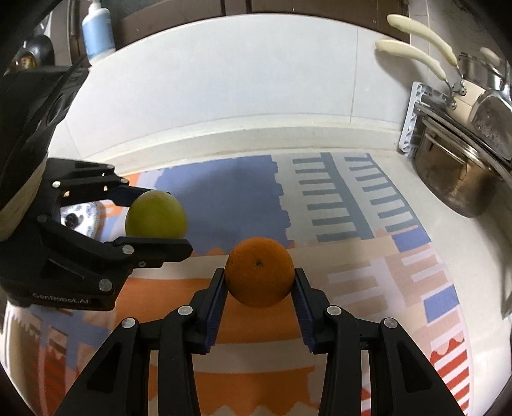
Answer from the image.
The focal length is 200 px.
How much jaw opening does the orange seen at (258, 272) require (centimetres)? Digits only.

3.6

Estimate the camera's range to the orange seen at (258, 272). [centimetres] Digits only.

9.4

